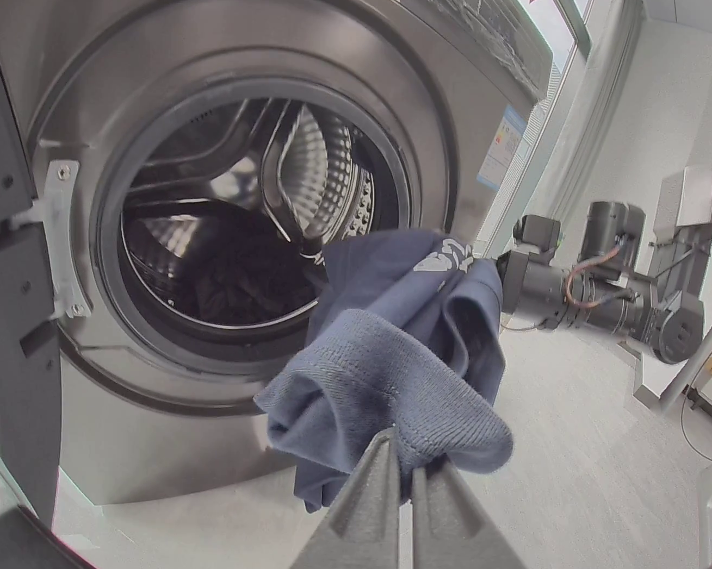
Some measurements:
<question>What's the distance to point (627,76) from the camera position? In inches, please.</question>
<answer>Close to 50.1 in.</answer>
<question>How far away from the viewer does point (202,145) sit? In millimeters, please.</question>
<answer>It's roughly 404 mm from the lens.</answer>
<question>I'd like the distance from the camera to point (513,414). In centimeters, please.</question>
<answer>Roughly 81.6 cm from the viewpoint.</answer>
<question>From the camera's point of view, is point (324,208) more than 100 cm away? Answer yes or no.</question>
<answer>no</answer>
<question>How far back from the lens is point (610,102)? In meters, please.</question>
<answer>It's 1.324 m away.</answer>
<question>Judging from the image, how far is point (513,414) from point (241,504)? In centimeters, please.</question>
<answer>I get 84.3 cm.</answer>
